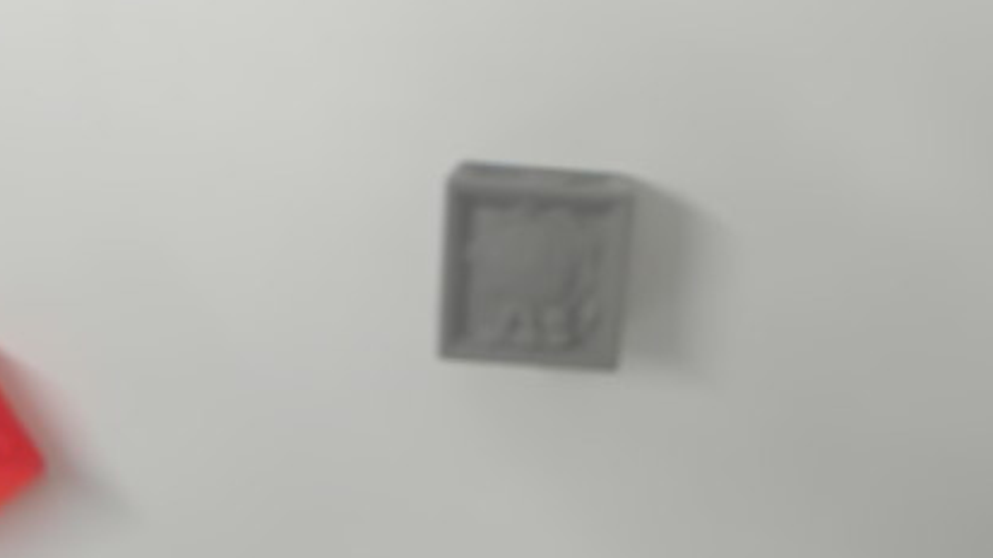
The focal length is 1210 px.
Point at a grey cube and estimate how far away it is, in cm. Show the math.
Location: (534, 277)
Edges: (445, 259), (627, 272)
Size in the image = sqrt((627 - 445)^2 + (272 - 259)^2) = 182 px
Physical size ≈ 5.3 cm
Distance = focal length * physical size / size in the image = 1210 * 5.3 / 182 = 35.2 cm
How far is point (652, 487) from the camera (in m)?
0.425
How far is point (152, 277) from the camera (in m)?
0.405
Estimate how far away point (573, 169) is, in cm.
39.6
